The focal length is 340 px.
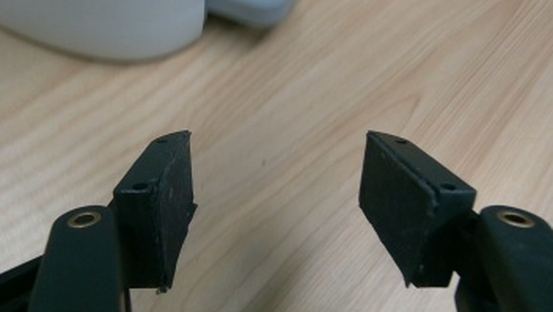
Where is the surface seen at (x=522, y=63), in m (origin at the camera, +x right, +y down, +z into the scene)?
(0.145, -0.055, 0.212)

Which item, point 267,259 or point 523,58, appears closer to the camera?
point 267,259

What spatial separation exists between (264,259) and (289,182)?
35 mm

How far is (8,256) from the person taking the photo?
110 millimetres

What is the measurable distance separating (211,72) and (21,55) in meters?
0.09

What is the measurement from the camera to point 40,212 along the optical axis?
12.0cm

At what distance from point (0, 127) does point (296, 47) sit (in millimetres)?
143

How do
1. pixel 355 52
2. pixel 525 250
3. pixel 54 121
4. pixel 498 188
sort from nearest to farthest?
pixel 525 250 → pixel 54 121 → pixel 498 188 → pixel 355 52

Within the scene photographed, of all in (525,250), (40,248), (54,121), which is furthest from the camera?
(54,121)

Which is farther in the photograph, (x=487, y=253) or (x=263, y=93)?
(x=263, y=93)

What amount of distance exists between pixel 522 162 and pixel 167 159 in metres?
0.17

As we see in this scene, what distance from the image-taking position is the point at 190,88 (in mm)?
161

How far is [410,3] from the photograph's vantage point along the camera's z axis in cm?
22.5

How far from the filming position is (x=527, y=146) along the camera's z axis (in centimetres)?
17.7

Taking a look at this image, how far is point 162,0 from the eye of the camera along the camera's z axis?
0.457 ft

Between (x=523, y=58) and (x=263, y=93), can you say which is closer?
(x=263, y=93)

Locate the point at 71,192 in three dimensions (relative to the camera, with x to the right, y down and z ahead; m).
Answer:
(-0.079, 0.014, 0.126)

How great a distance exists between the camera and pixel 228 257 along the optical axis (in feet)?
0.41

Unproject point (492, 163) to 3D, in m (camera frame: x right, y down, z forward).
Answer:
(0.102, 0.004, 0.168)

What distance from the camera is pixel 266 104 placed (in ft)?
0.54

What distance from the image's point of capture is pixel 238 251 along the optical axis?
0.12 metres

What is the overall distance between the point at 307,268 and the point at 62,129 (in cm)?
11.6

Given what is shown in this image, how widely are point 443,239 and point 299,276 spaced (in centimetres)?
6.1
